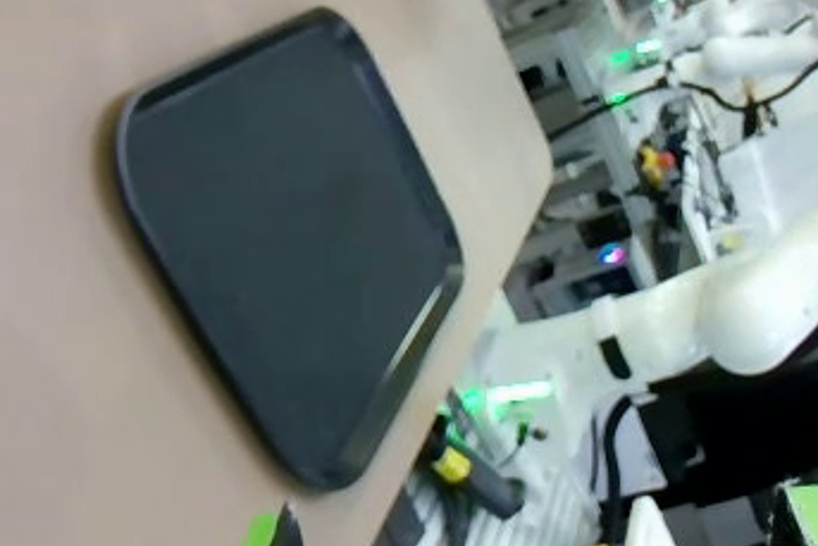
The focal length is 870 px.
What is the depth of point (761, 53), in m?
2.22
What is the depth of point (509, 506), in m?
0.94
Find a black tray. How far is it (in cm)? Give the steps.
Location: (289, 215)
Endpoints: (211, 61), (390, 419)
Size in pixels = sqrt((390 - 211)^2 + (419 - 61)^2) = 400 px
Actual size ≈ 26.3 cm
Depth = focal length * actual size / size in pixels = 870 * 26.3 / 400 = 57.2 cm
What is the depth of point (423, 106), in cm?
81.2
